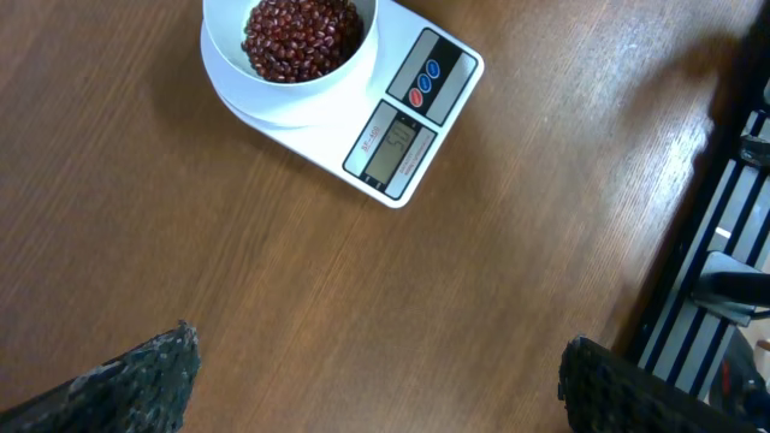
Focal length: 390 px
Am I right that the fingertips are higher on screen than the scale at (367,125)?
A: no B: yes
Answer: A
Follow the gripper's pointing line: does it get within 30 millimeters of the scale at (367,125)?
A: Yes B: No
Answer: A
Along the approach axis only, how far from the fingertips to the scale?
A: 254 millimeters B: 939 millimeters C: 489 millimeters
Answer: A
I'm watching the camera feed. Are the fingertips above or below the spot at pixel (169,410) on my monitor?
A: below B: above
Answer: B
